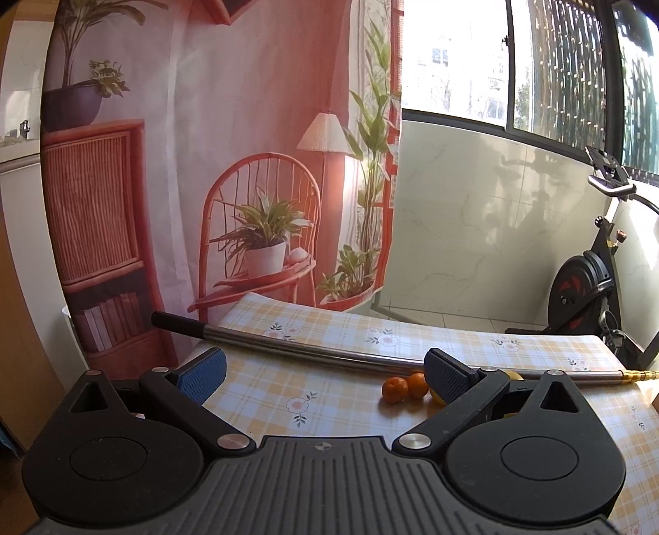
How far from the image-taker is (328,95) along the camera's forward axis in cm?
80.3

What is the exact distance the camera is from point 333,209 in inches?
39.07

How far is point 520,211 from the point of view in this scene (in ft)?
4.316

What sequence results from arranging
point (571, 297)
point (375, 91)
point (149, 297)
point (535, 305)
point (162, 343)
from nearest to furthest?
point (149, 297) < point (162, 343) < point (375, 91) < point (571, 297) < point (535, 305)

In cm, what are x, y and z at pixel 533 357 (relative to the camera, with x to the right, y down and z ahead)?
(42.5, 15.9, 50.4)

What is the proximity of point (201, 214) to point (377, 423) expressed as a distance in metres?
0.549

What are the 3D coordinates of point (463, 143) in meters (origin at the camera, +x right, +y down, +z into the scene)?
(0.658, -0.641, 1.253)

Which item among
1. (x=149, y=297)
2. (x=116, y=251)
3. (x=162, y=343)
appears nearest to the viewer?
(x=116, y=251)

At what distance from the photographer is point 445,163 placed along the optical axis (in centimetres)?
130.7

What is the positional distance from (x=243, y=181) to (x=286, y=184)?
145 millimetres

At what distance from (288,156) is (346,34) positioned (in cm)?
48.8

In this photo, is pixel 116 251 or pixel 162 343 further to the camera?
pixel 162 343

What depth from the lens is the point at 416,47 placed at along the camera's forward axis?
1.190 metres

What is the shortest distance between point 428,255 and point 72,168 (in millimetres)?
1466

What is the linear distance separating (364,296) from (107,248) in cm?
100.1

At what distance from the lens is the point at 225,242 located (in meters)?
0.719

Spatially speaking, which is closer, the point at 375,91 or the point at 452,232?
the point at 375,91

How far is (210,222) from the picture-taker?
668 mm

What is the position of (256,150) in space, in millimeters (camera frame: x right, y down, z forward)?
(-164, -312, 696)

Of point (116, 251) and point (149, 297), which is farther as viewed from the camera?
point (149, 297)

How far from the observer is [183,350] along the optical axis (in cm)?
68.3

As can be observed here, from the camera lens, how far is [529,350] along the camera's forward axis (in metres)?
0.526

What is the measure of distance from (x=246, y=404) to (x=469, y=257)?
138.5 cm
